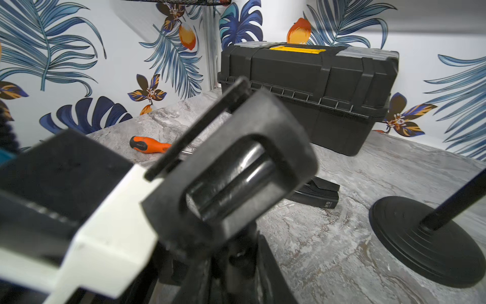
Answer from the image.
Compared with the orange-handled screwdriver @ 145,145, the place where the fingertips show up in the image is lower.
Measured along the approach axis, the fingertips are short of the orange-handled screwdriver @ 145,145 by 28.8 centimetres.
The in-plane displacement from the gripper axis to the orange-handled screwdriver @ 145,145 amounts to 20.8 centimetres to the left and 7.9 centimetres down.
